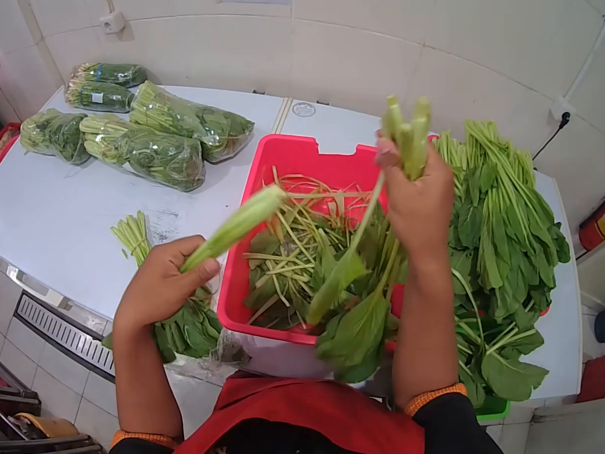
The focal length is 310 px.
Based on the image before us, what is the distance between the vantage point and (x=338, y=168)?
770 mm

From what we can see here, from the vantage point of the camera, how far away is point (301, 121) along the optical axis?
97.0cm

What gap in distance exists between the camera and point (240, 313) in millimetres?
606

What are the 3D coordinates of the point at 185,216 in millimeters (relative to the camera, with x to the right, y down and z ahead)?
(-298, -25, 743)

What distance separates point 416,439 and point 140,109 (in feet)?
3.284

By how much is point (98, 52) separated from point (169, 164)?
31.37 inches

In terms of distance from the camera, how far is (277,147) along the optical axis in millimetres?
702

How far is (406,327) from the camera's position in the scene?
13.56 inches

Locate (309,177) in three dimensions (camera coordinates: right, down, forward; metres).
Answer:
(0.018, -0.126, 0.775)

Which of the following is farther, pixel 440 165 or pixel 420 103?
pixel 440 165

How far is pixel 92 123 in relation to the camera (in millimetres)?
708

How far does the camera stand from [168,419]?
34.1 cm

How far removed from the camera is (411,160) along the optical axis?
0.862 ft

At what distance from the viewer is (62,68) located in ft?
3.051

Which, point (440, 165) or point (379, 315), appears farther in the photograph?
point (379, 315)

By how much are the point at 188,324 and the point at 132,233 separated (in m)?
0.280

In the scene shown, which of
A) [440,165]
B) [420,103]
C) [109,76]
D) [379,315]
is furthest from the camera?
[109,76]

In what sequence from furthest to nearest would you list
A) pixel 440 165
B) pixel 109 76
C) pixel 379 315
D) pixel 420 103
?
pixel 109 76
pixel 379 315
pixel 440 165
pixel 420 103

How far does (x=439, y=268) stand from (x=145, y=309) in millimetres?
314

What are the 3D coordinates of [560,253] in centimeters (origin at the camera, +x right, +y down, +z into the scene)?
(59.5, 6.4, 51.2)

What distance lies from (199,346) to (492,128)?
84.5 centimetres

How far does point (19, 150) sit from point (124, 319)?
1178mm
